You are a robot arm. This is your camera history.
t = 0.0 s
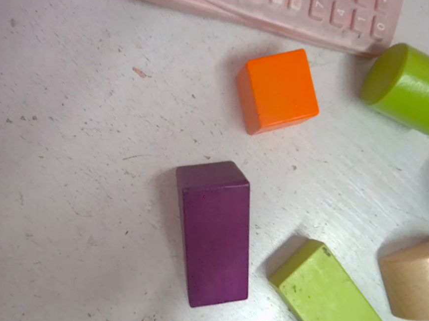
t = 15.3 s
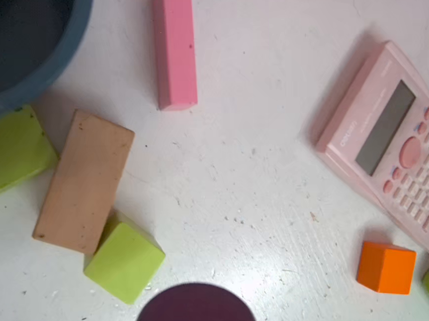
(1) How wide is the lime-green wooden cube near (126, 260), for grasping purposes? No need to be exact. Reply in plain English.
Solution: I'd estimate 3 centimetres.
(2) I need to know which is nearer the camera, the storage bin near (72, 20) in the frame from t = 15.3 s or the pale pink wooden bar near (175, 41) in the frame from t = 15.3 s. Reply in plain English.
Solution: That's the storage bin.
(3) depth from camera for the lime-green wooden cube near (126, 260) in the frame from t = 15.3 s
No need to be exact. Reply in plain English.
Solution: Roughly 16 centimetres.
